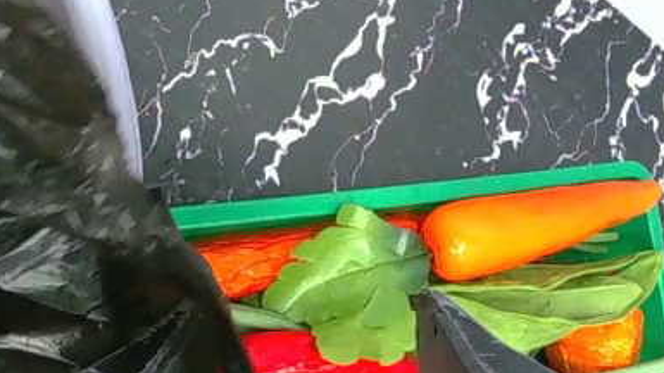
In order to be centred horizontally, the carrot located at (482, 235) would have to be shifted to the left.
Considering only the image's vertical axis, the way the carrot lies from the leaf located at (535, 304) is up.
For horizontal centring in the image, the leaf has to move to the left.
